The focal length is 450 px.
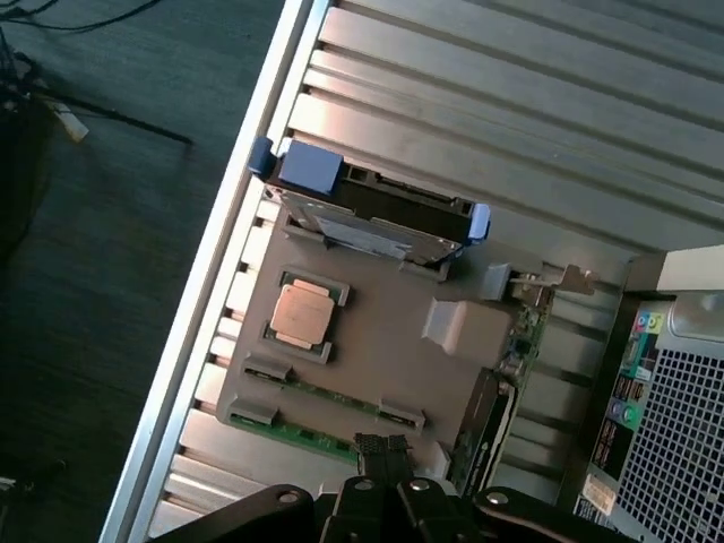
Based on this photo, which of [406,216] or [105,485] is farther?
[105,485]

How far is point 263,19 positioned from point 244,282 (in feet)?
3.869

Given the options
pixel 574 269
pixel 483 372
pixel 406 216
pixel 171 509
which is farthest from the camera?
pixel 171 509

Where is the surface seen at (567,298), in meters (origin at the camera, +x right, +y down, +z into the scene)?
(0.171, 0.018, 0.367)

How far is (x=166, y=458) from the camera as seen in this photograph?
366 mm

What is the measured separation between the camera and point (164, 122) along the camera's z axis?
49.46 inches

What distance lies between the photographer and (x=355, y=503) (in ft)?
0.312

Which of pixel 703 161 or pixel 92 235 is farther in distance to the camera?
pixel 92 235

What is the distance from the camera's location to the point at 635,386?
1.058 feet

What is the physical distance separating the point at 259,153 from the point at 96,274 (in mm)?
1237

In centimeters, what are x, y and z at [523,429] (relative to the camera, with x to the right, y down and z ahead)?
(13.3, 12.5, 36.3)

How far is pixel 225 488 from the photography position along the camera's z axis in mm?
364

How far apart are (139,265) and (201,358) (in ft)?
3.252

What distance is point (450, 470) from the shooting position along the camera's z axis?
321mm

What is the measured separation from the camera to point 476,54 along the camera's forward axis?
0.379m

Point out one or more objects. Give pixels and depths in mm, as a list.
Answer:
- CPU (304, 313): 347 mm
- upright hard drive (373, 217): 215 mm

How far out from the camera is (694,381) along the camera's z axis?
0.271 meters

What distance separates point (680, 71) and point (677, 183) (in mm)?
97
